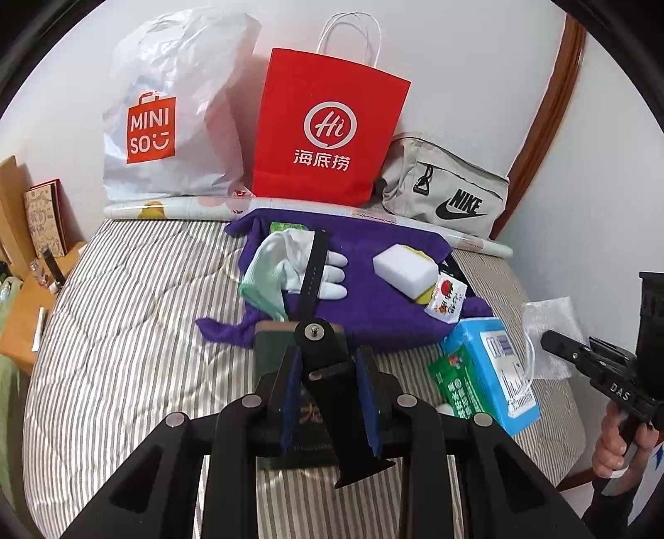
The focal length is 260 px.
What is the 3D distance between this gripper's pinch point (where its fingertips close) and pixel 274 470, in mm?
141

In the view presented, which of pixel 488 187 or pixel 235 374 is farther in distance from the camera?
pixel 488 187

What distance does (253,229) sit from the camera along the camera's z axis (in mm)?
319

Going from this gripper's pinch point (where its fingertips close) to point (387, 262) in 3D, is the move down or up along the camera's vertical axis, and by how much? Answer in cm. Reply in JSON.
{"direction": "up", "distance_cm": 7.0}

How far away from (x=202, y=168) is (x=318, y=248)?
0.715 feet

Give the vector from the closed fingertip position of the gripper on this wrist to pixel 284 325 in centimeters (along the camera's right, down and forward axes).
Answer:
(-3.6, -0.3, 7.8)

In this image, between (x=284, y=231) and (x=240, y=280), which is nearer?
(x=284, y=231)

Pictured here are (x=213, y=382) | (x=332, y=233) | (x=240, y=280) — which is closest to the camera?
(x=213, y=382)

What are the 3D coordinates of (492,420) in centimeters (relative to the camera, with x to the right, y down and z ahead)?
(5.5, 4.4, 6.3)

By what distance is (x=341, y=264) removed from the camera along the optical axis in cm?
34.8

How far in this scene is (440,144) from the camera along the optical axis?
0.410 metres

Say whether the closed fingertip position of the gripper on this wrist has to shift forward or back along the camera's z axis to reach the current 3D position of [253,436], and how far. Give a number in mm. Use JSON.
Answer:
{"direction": "back", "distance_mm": 63}

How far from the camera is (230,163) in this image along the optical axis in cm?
35.4

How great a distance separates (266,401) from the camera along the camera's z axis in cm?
8.0

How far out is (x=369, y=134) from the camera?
36.9 centimetres

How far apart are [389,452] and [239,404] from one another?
2.02 inches

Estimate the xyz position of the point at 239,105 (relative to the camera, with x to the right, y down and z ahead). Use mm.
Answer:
(-144, -298, 319)

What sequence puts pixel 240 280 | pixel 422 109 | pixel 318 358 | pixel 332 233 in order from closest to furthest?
pixel 318 358 < pixel 240 280 < pixel 332 233 < pixel 422 109

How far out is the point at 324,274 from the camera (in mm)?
307

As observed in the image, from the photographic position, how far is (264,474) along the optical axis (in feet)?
0.563

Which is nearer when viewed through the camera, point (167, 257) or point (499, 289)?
point (167, 257)

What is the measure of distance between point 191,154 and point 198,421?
1.150 ft

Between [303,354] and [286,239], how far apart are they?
0.530 feet

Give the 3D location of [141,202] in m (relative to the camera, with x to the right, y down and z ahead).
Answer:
(-0.293, -0.135, 0.305)

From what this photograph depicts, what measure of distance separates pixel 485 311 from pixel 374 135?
33.6cm

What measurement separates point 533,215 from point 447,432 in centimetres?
80.1

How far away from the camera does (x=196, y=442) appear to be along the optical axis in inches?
2.54
